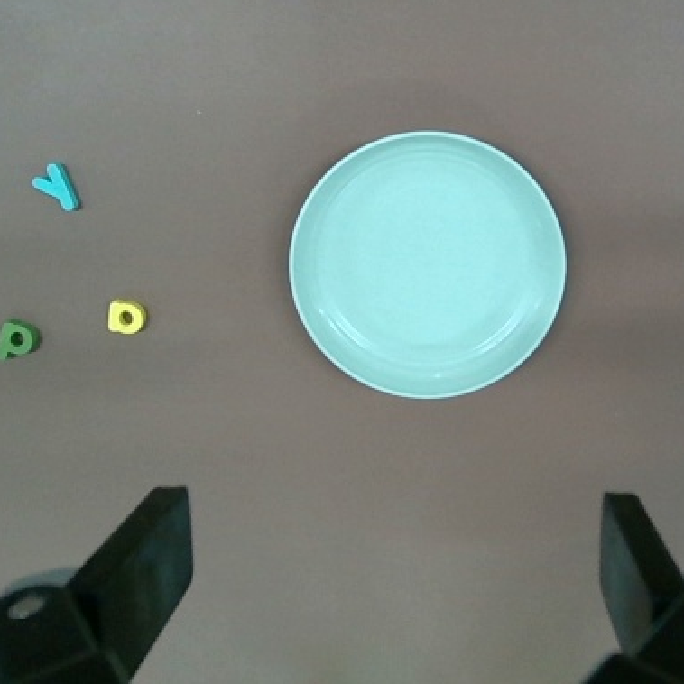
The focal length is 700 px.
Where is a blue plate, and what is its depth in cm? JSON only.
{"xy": [426, 264], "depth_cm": 52.4}
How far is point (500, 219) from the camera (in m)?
0.52
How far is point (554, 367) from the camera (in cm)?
54.9
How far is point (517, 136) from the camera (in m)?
0.51
